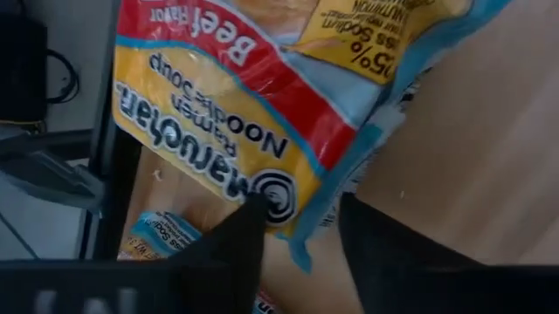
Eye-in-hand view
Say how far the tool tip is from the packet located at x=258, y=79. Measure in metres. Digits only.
0.053

